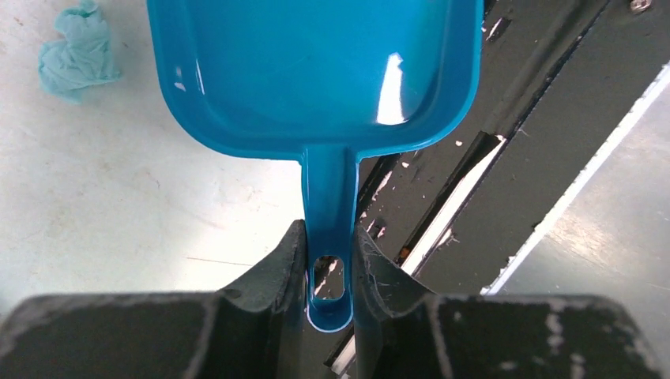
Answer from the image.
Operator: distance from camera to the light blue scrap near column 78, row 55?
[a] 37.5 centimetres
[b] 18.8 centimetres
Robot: [b] 18.8 centimetres
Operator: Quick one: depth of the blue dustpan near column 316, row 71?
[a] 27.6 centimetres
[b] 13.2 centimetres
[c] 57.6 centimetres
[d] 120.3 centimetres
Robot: [b] 13.2 centimetres
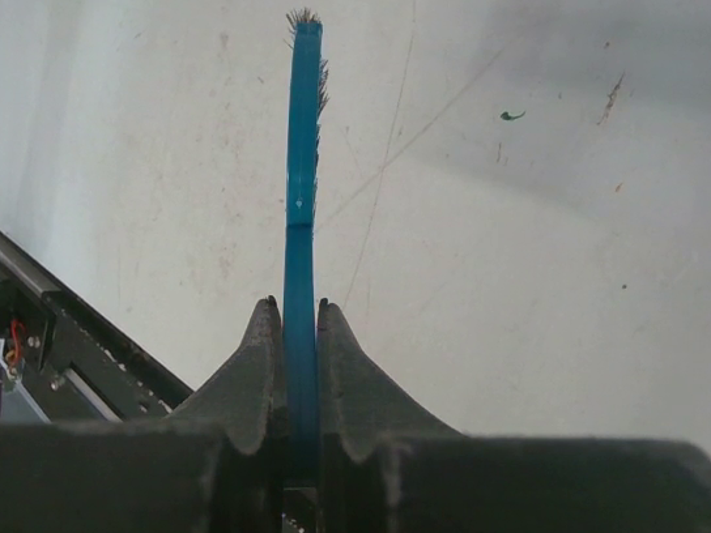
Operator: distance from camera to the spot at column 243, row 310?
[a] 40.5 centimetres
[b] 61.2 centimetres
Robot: [a] 40.5 centimetres
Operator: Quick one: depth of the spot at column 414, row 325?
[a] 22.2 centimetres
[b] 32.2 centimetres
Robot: [b] 32.2 centimetres
